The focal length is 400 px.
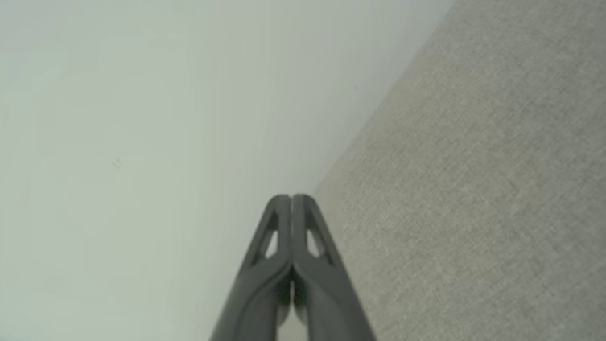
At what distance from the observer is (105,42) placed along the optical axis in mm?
552

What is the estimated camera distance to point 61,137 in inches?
24.66

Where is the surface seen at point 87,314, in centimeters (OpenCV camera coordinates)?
(-48.2, 32.2, 84.6)

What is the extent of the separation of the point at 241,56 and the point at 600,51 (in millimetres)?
459

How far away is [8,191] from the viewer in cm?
67.1

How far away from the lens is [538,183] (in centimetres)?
19.1

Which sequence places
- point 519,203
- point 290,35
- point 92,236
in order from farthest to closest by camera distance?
point 92,236, point 290,35, point 519,203

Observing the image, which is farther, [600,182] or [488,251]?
[488,251]

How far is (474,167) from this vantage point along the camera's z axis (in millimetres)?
235

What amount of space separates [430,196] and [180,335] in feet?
2.690

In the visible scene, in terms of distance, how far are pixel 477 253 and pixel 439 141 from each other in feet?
0.323

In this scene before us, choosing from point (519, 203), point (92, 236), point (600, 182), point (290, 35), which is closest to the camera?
point (600, 182)

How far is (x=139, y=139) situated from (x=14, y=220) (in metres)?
0.318

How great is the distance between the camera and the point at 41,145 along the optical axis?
629 mm

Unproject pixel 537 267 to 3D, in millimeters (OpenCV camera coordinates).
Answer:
(102, 42, 173)

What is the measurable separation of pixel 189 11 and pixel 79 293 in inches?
25.10

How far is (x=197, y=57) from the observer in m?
0.571

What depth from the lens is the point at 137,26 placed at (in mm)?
545

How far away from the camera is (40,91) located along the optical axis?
22.92 inches

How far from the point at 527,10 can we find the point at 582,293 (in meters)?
0.189

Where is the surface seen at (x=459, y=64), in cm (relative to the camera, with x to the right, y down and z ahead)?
(11.8, -8.0, 30.4)

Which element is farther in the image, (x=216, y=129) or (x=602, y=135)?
(x=216, y=129)

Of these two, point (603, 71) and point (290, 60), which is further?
point (290, 60)
